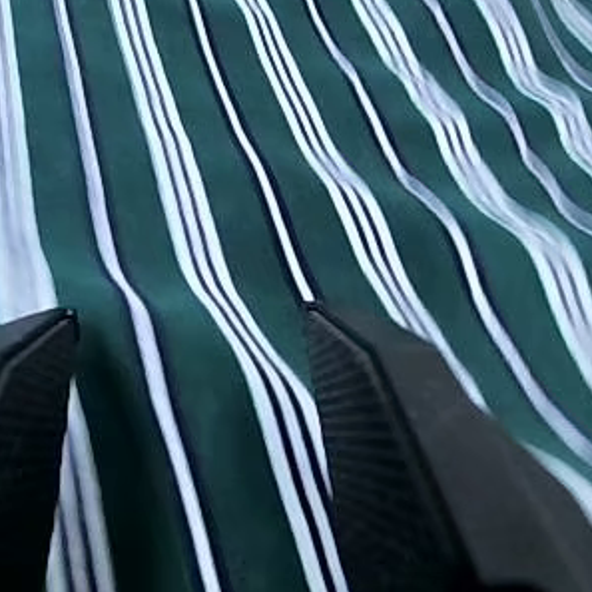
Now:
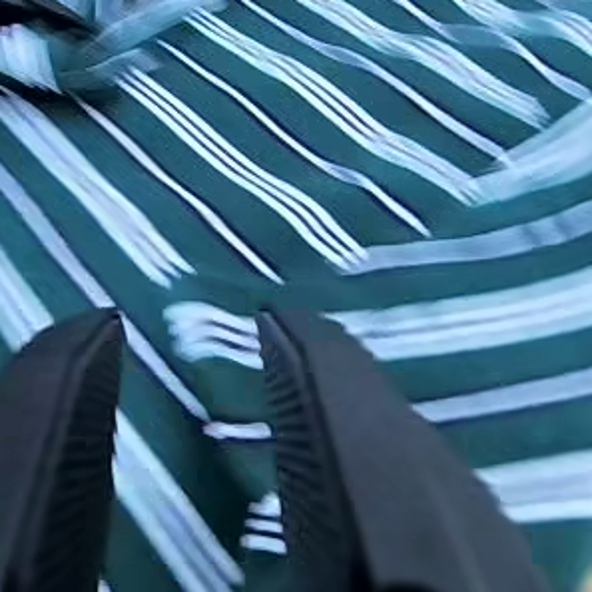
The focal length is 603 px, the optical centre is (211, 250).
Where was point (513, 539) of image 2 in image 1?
on the gripper
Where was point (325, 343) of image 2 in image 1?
on the gripper
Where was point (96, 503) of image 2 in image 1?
on the gripper
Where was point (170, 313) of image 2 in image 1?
moved
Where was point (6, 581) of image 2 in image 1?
on the gripper
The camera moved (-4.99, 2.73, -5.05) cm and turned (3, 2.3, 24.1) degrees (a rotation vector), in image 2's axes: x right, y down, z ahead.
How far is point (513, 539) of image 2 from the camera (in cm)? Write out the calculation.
Match in image 1: it moves with the camera, so can't triangulate
Depth by eye: about 6.0 cm
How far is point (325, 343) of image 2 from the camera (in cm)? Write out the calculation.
Match in image 1: it moves with the camera, so can't triangulate
Depth by eye: about 8.6 cm
